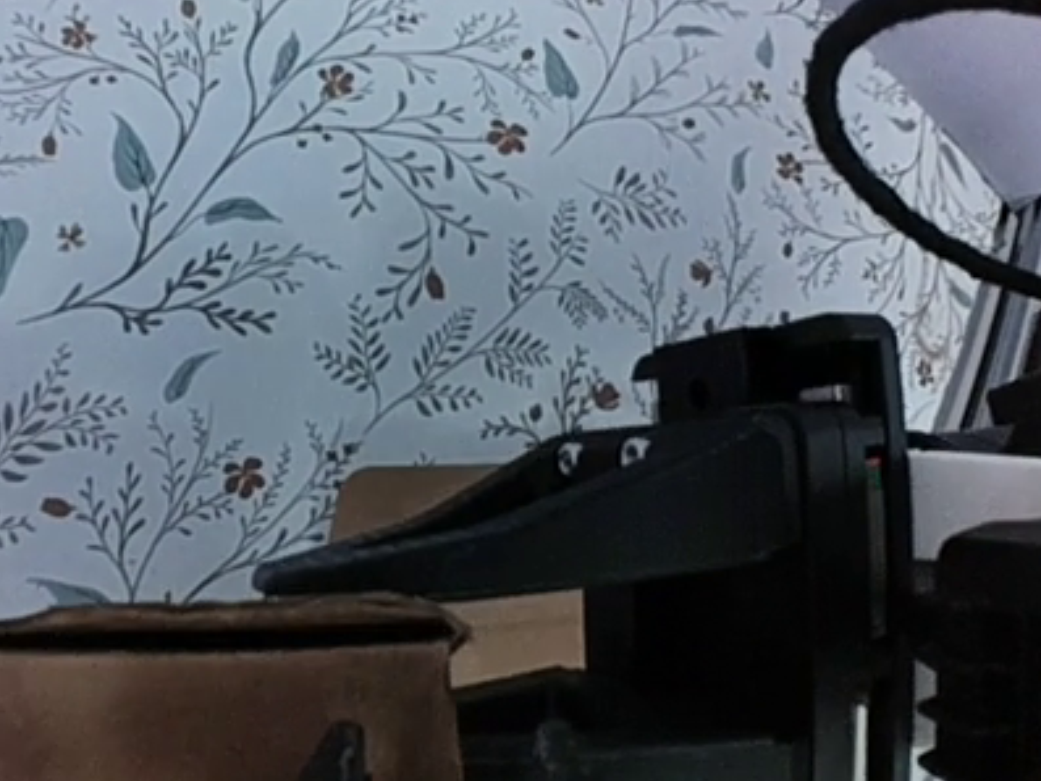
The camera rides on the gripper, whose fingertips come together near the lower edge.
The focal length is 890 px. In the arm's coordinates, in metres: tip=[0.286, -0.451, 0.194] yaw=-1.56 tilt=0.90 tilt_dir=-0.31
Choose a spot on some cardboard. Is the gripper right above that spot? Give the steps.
Cardboard: pixel (137, 735)
Going straight down, the gripper lands at: (226, 690)
Gap right in the image ≈ -0.035 m
Gap up in the image ≈ 0.000 m
Image right, in the arm's axes = (cos(yaw), sin(yaw)) = (cos(-1.56), sin(-1.56)) = (0.011, -1.000)
Image up, in the arm's axes = (-sin(yaw), cos(yaw)) = (1.000, 0.011)
Move = gap right × image right + gap up × image up = -0.035 × (0.011, -1.000) + 0.000 × (1.000, 0.011) = (0.000, 0.035) m
New position = tip + move = (0.286, -0.451) + (0.000, 0.035) = (0.286, -0.416) m
Length of the move = √(0.000² + 0.035²) = 0.035 m
Lined up (within 0.02 m)? 0.035 ≥ 0.02, so no
